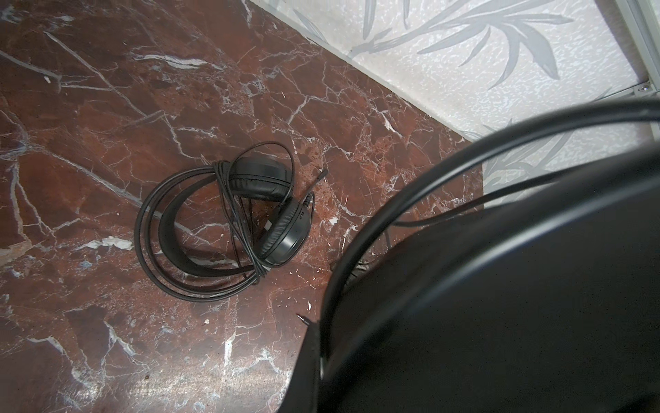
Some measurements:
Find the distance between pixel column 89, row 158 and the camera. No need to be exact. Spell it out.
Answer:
Thirty-one centimetres
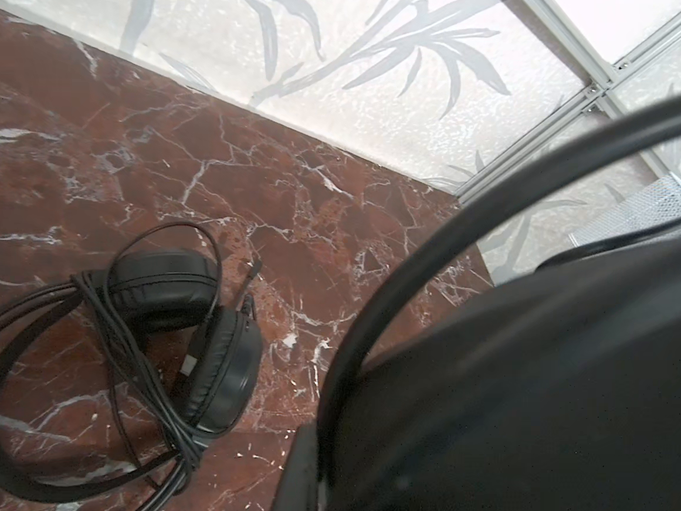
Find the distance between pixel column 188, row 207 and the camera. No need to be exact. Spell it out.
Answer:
Forty-eight centimetres
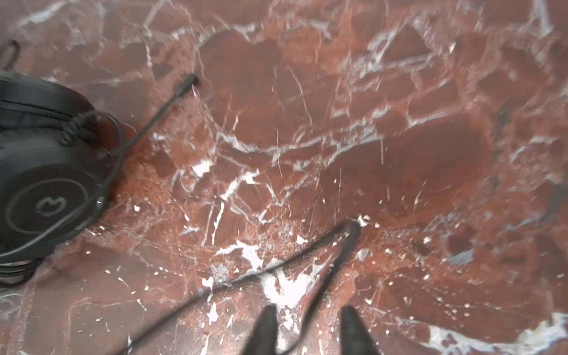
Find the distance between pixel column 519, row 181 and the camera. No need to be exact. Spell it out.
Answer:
Eighteen centimetres
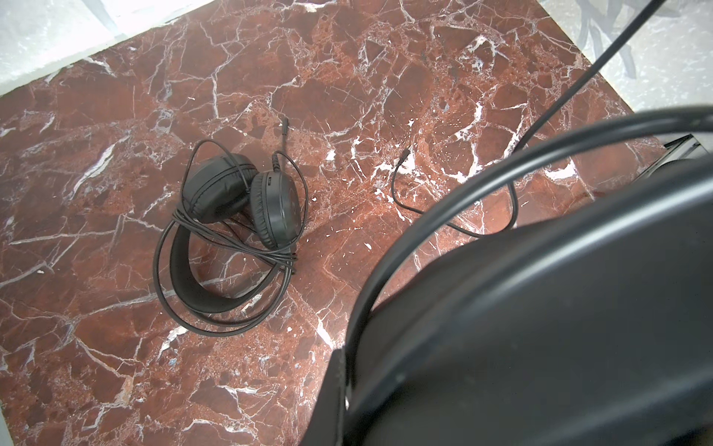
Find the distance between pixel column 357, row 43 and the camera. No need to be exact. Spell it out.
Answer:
Forty-eight centimetres
